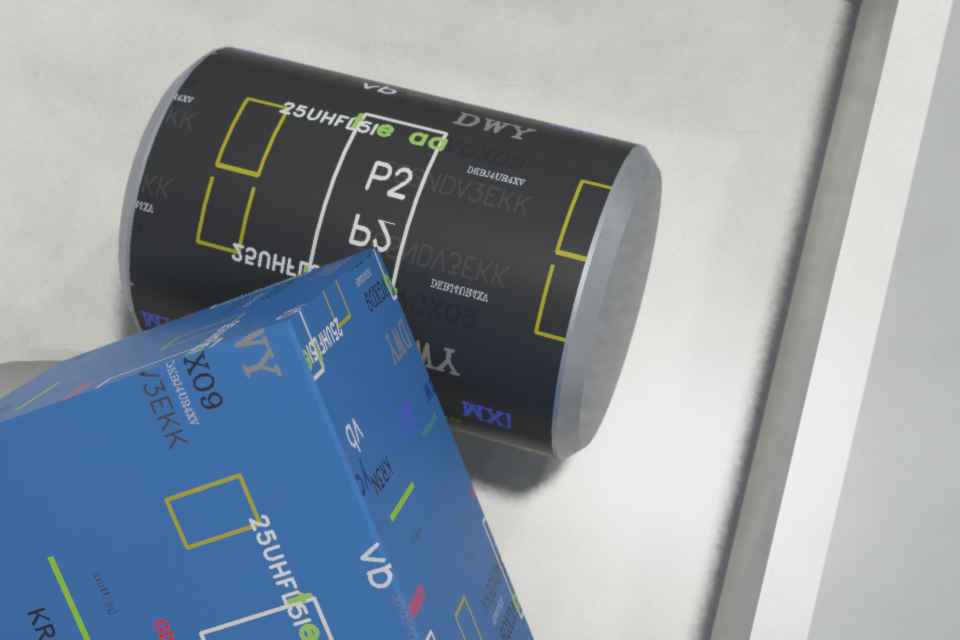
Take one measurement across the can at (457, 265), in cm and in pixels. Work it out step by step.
True size: about 12.3 cm
Endpoints: (127, 183), (638, 311)
Size in the image = sqrt((638 - 127)^2 + (311 - 183)^2) = 527 px
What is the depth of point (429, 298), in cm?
35.0
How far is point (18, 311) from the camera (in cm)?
44.8
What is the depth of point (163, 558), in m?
0.299
